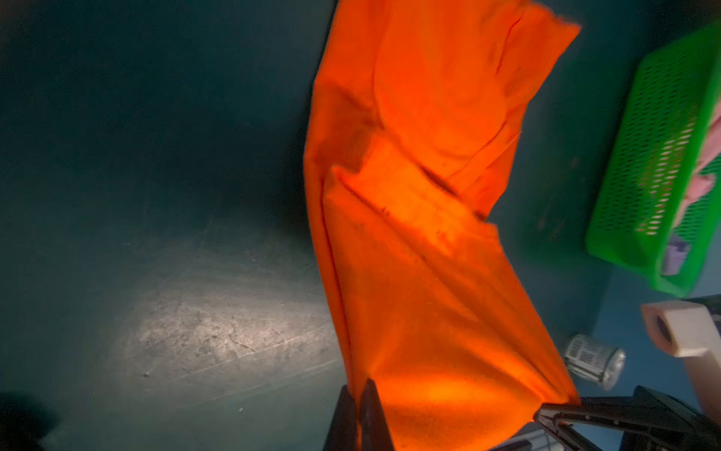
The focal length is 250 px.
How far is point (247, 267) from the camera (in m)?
0.18
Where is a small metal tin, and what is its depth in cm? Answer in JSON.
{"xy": [592, 359], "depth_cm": 43.0}
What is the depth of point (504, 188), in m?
0.28
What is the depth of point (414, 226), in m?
0.22
